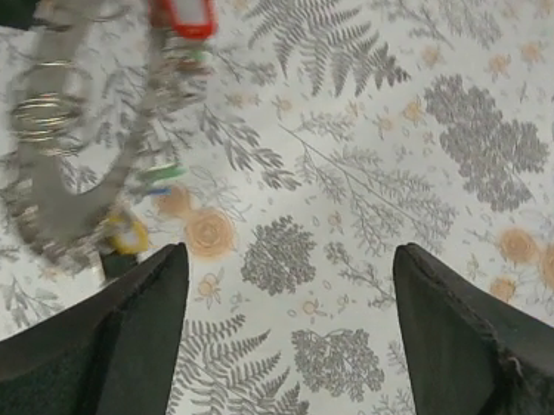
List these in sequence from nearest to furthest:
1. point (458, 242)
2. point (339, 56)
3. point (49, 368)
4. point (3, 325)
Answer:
point (49, 368) → point (3, 325) → point (458, 242) → point (339, 56)

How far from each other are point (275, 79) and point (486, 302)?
0.417m

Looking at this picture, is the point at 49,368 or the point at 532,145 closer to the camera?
the point at 49,368

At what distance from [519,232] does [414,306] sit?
0.383 metres

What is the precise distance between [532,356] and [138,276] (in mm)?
72

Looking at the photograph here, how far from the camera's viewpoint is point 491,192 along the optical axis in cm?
47.8

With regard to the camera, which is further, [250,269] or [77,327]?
[250,269]

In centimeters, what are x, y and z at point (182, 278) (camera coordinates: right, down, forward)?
(-2.3, 1.7, 14.0)

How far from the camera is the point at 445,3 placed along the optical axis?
0.525 m

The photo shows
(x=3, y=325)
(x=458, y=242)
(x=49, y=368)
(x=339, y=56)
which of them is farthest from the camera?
(x=339, y=56)

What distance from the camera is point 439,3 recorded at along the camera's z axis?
524 mm

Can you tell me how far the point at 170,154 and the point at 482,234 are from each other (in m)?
0.263

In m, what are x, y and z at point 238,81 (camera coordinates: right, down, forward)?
(-0.033, -0.108, 0.495)

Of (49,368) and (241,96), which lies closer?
(49,368)

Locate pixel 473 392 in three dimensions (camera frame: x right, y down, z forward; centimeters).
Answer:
(2.9, 2.7, 8.5)

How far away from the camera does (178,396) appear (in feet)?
1.405

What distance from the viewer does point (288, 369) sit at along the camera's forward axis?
1.430 feet

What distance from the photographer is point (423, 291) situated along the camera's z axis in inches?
4.63

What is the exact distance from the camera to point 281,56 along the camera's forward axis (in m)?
0.503

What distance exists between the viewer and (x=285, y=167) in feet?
1.563

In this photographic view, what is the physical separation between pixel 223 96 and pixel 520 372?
443mm

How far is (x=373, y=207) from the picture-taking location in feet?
1.545

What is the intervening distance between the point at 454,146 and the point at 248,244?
19.3cm
